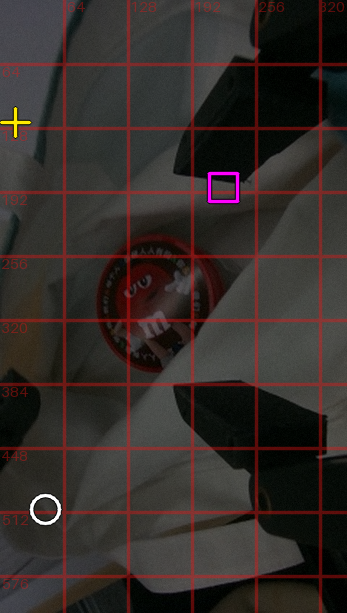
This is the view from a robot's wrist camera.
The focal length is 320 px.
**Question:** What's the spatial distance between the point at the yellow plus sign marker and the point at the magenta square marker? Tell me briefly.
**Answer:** I get 261 millimetres.

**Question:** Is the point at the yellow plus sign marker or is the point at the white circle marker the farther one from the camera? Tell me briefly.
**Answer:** The point at the yellow plus sign marker is farther.

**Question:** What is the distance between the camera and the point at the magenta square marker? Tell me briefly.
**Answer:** Roughly 145 millimetres from the viewpoint.

